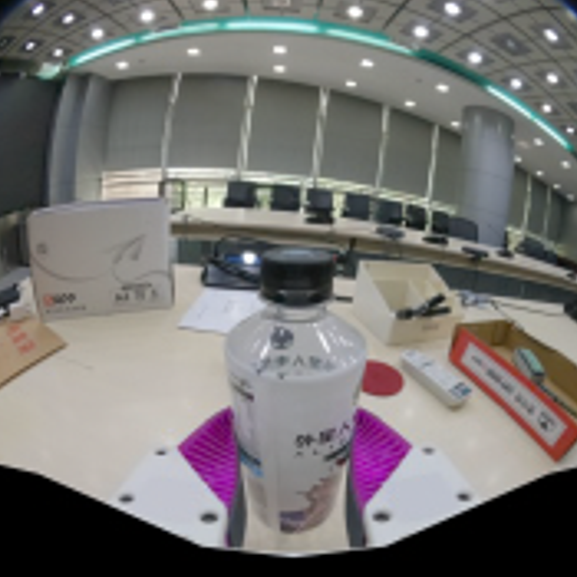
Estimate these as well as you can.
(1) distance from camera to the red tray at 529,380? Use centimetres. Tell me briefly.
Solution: From the viewpoint of this photo, the red tray at 529,380 is 30.1 cm away.
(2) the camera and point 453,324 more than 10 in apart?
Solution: Yes.
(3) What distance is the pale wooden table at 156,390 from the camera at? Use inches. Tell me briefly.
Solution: Along the camera's viewing axis, the pale wooden table at 156,390 is 13.3 in out.
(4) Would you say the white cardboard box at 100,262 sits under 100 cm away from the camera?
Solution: Yes.
